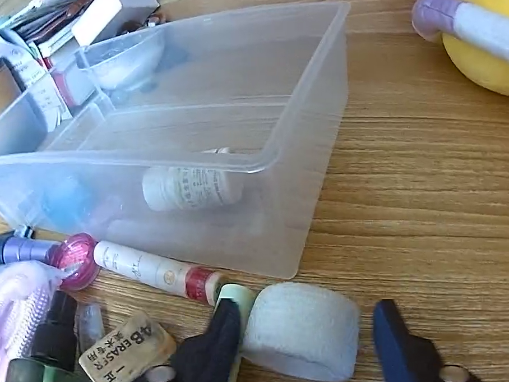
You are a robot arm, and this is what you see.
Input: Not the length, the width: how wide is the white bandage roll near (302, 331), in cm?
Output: ~3.6 cm
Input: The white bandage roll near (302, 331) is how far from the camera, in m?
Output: ~0.101 m
